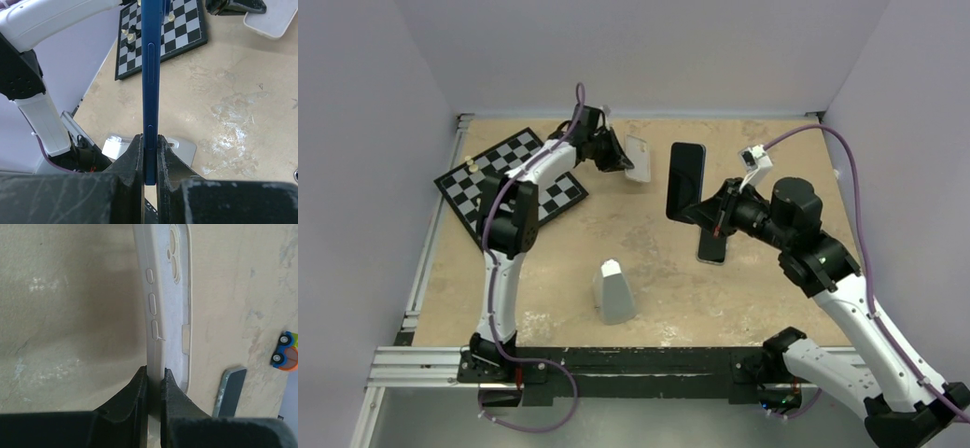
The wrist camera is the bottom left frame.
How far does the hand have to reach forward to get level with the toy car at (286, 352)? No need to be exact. The toy car at (286, 352) is 21 centimetres ahead.
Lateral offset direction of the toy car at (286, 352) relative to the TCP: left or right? I'm going with right.
